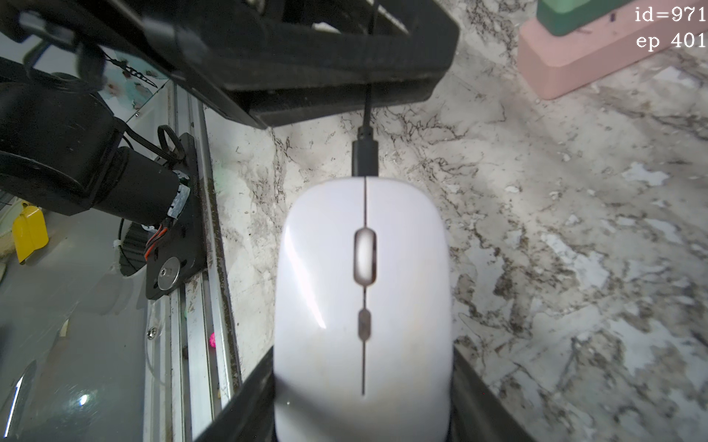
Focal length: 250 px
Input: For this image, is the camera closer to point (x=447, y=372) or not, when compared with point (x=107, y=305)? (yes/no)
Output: yes
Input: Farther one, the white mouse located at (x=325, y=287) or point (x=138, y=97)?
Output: point (x=138, y=97)
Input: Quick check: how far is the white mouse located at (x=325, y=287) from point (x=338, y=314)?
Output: Just about 8 mm.
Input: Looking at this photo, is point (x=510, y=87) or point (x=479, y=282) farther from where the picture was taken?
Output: Point (x=510, y=87), I'd say.
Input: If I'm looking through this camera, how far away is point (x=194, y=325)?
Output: About 216 mm from the camera.
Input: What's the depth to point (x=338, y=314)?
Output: Looks like 71 mm.
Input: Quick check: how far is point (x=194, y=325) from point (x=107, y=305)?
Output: Somewhere around 153 mm.
